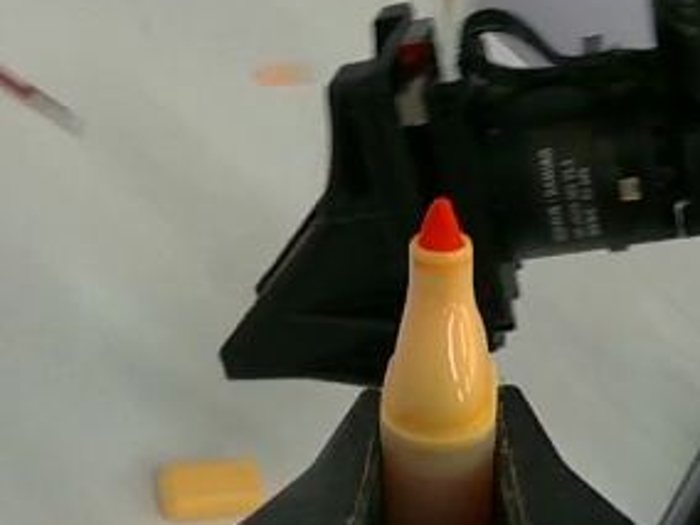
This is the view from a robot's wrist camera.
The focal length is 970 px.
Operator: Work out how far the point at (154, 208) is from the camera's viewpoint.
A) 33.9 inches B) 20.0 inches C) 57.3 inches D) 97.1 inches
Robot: B)
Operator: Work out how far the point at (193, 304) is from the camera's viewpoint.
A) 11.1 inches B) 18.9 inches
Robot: B)
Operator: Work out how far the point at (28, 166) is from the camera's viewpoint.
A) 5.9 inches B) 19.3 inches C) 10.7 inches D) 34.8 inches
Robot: B)
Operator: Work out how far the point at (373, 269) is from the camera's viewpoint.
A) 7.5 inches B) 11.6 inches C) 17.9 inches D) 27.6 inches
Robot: B)
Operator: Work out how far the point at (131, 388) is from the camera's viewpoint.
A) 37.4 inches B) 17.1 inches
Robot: B)
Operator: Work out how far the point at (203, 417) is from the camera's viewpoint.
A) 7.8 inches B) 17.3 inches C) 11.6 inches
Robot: B)
